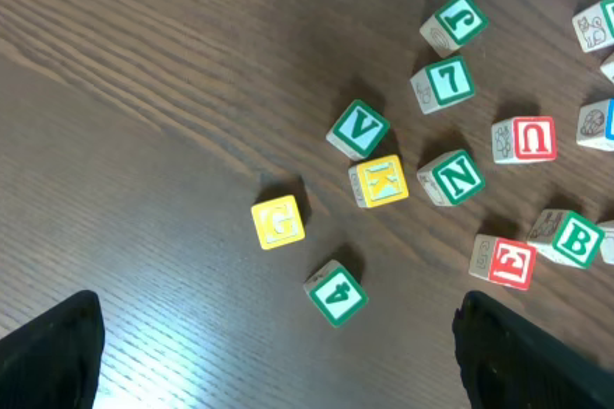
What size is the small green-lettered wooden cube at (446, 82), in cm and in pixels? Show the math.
Real size ≈ 3.9 cm
Edges: (415, 94), (469, 74)
Apparent size = √((469 - 415)² + (94 - 74)²) = 58 px
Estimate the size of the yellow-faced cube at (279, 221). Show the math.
Real size ≈ 3.1 cm
Edges: (256, 228), (300, 216)
Apparent size = √((300 - 256)² + (228 - 216)²) = 46 px
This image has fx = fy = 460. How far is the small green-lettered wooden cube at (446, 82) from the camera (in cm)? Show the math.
Distance = focal length × real size / apparent size = 460 × 3.9 / 58 = 30.9 cm
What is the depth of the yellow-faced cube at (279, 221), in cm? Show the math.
Distance = focal length × real size / apparent size = 460 × 3.1 / 46 = 31.0 cm
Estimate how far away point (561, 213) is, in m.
0.320
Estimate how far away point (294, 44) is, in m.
0.347
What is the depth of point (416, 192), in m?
0.339
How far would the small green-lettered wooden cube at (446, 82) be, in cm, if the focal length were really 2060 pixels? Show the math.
Distance = focal length × real size / apparent size = 2060 × 3.9 / 58 = 138.5 cm
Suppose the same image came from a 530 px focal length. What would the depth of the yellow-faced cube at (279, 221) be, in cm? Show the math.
Distance = focal length × real size / apparent size = 530 × 3.1 / 46 = 35.7 cm
